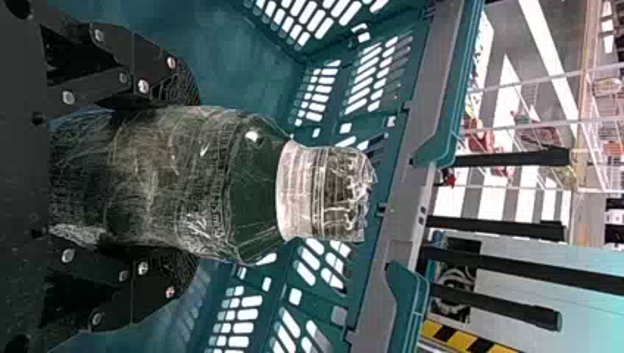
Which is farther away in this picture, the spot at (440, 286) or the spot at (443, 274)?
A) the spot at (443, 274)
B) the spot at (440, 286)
A
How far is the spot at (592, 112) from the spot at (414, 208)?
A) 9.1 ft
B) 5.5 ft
B
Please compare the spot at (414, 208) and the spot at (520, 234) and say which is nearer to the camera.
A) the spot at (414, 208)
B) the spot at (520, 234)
A
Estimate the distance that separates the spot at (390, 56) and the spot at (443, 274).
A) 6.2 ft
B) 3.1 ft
A
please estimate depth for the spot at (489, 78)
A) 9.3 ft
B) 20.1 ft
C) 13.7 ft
A
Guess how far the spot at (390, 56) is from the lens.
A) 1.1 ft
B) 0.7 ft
A
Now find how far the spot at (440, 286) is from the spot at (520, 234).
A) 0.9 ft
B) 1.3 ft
B
